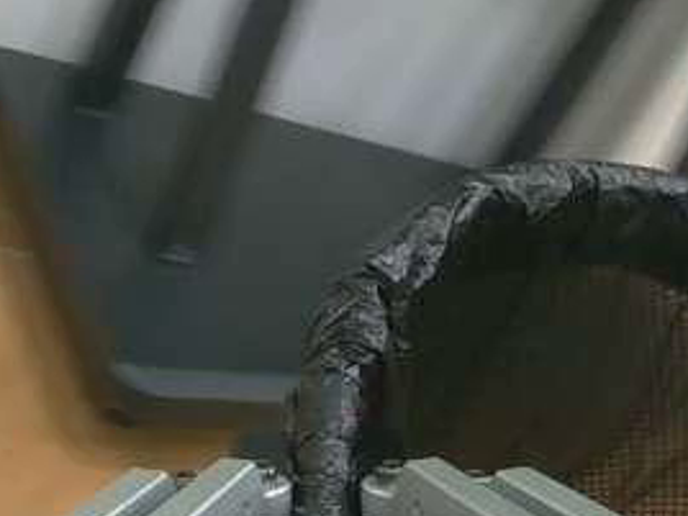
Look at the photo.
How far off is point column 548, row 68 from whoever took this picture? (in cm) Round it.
114 cm.
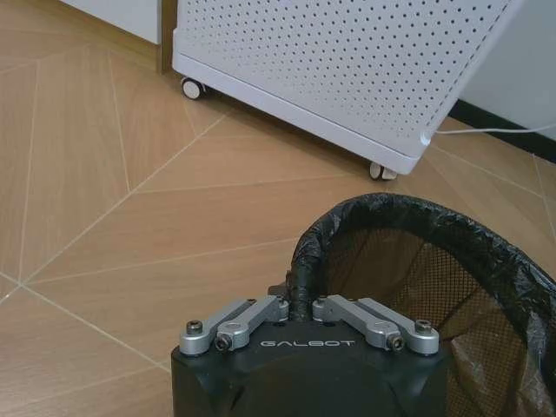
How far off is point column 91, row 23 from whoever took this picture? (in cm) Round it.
84 cm.
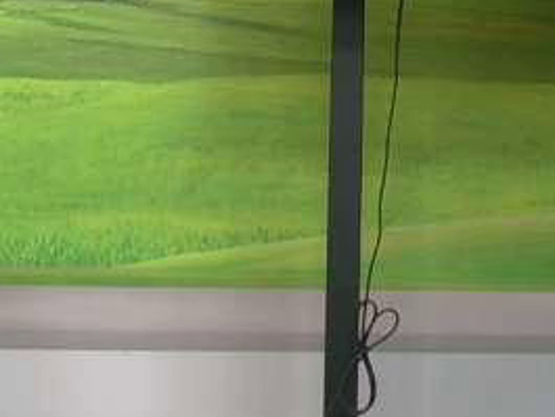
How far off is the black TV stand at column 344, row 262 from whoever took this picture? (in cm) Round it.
99 cm.
